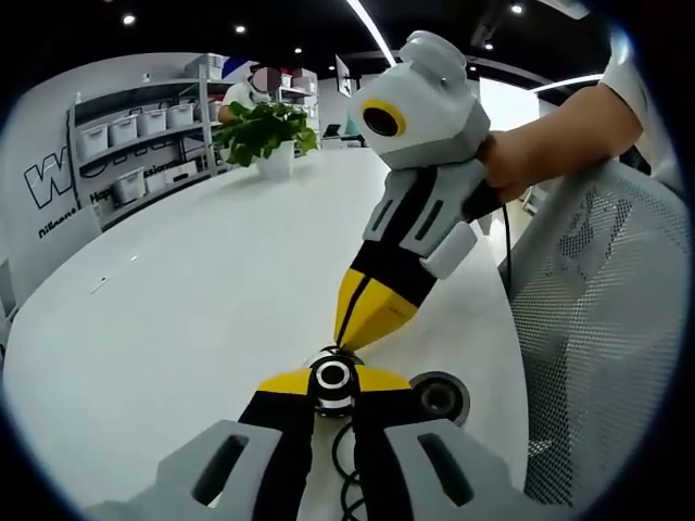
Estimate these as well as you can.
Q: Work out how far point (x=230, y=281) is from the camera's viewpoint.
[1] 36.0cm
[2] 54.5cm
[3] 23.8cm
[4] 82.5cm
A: 3
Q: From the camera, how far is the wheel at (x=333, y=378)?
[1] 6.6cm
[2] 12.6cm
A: 2
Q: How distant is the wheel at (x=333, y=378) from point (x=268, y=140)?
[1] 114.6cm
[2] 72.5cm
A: 2
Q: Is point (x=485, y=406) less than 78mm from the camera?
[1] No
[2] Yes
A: 1
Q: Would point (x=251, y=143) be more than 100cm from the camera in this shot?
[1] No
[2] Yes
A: 1
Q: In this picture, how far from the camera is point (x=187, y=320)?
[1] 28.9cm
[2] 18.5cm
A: 2
